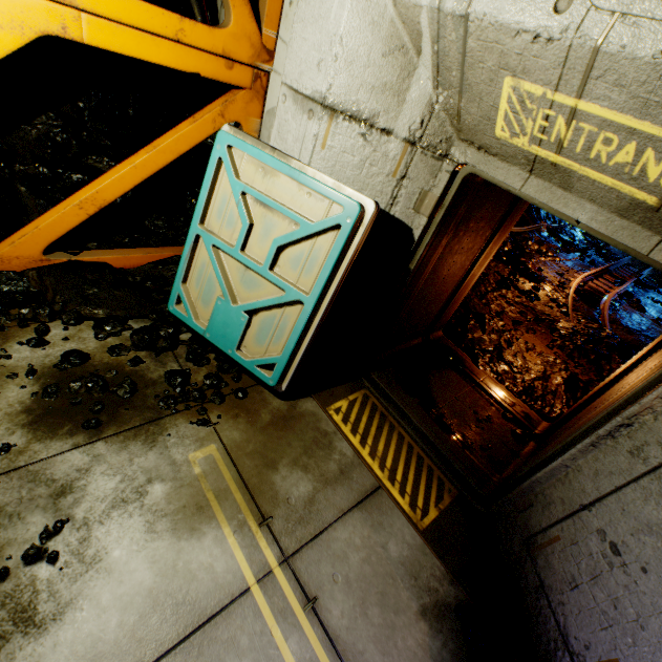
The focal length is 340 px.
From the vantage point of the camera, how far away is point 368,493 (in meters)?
3.02

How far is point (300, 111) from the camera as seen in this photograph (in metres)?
2.87

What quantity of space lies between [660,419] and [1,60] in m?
6.49

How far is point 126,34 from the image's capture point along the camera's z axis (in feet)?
9.18

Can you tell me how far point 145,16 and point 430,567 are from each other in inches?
201

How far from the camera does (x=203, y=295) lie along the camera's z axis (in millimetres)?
3457

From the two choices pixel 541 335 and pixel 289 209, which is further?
pixel 541 335

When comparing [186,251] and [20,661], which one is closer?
[20,661]

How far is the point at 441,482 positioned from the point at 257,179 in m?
3.30

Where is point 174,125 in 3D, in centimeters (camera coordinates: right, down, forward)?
(-208, -274, 445)

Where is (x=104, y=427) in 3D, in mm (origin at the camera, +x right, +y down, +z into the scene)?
(-1836, 780, 2708)

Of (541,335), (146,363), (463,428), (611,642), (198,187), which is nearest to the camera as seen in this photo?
(611,642)

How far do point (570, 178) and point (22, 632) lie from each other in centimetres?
406

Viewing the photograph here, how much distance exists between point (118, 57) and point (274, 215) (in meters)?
3.24

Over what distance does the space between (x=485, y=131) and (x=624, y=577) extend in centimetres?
298

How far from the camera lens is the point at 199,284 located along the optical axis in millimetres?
3443

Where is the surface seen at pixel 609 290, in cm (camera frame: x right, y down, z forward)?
(829, -122, 1006)

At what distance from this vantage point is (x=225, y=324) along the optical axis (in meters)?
3.33

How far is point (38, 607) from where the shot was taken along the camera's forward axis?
6.14 feet

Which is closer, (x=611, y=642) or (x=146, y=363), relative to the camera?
(x=611, y=642)

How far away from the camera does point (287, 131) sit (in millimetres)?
3040

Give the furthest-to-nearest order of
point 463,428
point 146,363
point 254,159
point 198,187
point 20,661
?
1. point 198,187
2. point 463,428
3. point 146,363
4. point 254,159
5. point 20,661

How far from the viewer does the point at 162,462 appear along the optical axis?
2653 mm
